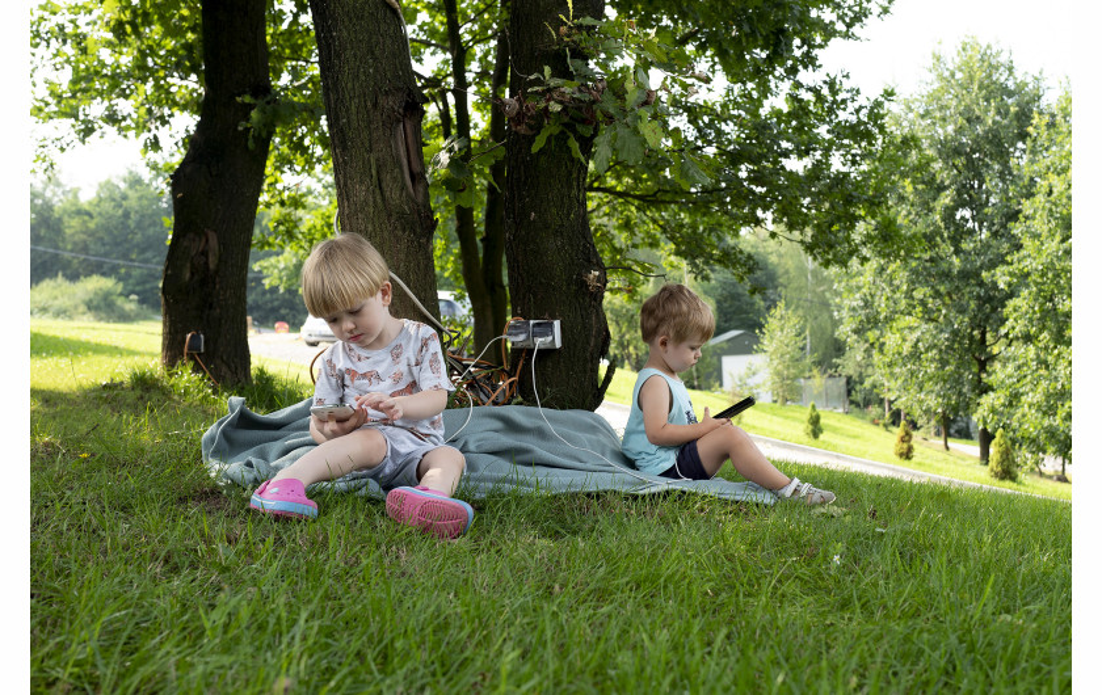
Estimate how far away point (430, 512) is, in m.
2.600
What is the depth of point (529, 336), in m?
4.781
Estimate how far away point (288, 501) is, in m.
2.590
